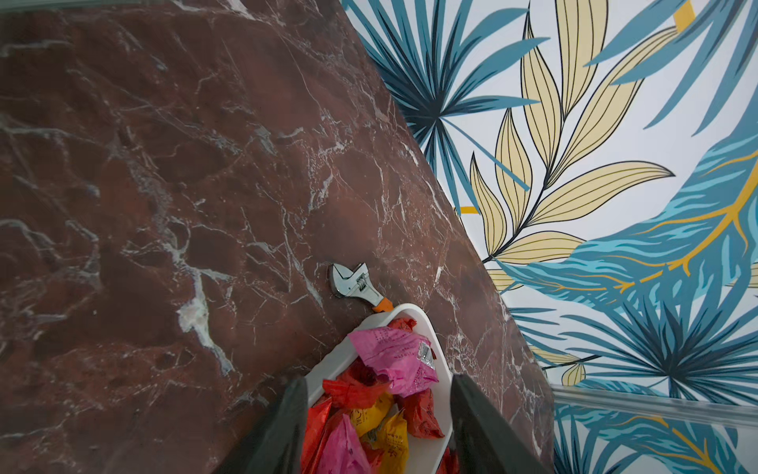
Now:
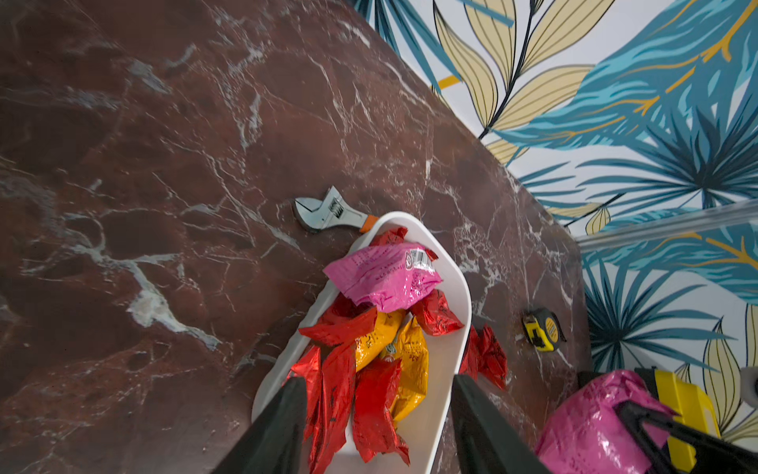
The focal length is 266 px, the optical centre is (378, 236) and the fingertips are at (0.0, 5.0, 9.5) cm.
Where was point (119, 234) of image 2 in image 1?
[199, 245]
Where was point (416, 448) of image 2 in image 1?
out of view
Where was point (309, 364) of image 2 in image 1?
[319, 414]
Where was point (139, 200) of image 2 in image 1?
[223, 223]
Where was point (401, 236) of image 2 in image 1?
[410, 326]
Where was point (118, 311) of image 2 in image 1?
[171, 309]
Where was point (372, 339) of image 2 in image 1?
[362, 417]
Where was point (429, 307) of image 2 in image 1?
[421, 403]
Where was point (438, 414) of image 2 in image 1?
out of view
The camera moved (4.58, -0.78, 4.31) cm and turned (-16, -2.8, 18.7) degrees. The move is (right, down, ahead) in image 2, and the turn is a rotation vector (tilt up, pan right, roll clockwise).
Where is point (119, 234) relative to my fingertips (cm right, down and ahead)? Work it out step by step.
In image 1: (199, 245)
Lens distortion: small
Corrected for the turn = (199, 245) rotated by (16, 2.8, -18.7) degrees = (217, 226)
Disparity in x = 217 - 119 = 98 px
Pixels from centre = 217 - 378 = -161 px
Depth = (focal length · move right - pixels from centre · move ahead) / disparity = (266 · 4.58 - (-161) · 4.31) / 98 = (1218.28 - (-693.91)) / 98 = 1912.19 / 98 = 19.5 cm
Right of the camera = (x - centre x) · depth / focal length = (119 - 378) · 19.5 / 266 = -19.0 cm
Down from the camera = (y - centre y) · depth / focal length = (234 - 236) · 19.5 / 266 = -0.1 cm
Offset = (right, down, depth) - fingertips = (-19.0, -0.1, 19.5) - (0.0, 5.0, 9.5) = (-19.0, -5.1, 10.0) cm
Between the fingers? no
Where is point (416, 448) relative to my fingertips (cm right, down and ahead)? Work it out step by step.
In image 1: out of view, so can't triangulate
Depth by eye ≈ 24.8 cm
Right of the camera ≈ 3.6 cm
Down from the camera ≈ 18.6 cm
Offset = (right, down, depth) - fingertips = (3.6, 18.6, 24.8) - (0.0, 5.0, 9.5) = (3.6, 13.6, 15.3) cm
Between the fingers? no
